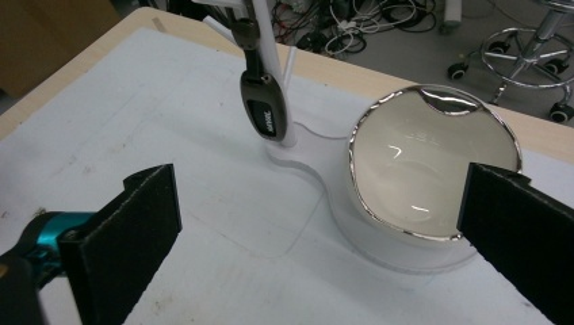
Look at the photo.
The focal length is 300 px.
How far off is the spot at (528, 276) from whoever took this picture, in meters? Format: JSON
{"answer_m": 0.072}
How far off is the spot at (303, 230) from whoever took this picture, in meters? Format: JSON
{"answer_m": 0.307}
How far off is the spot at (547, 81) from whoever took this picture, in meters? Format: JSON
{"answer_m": 1.116}
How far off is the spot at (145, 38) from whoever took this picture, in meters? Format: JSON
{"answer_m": 0.529}
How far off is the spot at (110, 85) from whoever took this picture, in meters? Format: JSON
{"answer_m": 0.474}
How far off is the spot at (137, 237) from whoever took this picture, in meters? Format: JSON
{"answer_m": 0.068}
